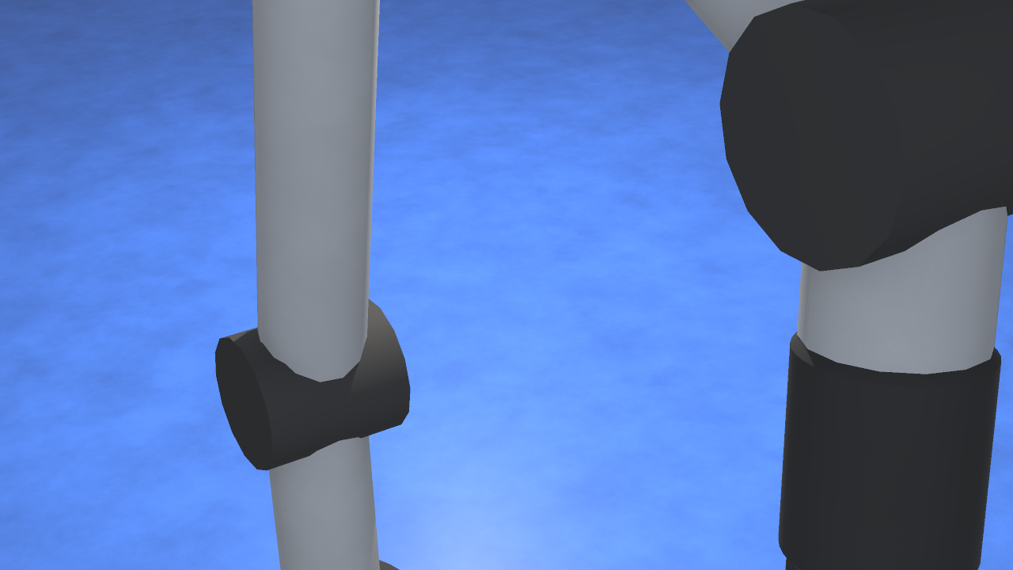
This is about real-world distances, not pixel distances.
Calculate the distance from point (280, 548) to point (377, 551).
5.5 cm

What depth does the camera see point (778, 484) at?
107.5 cm

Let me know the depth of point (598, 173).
157.5 cm

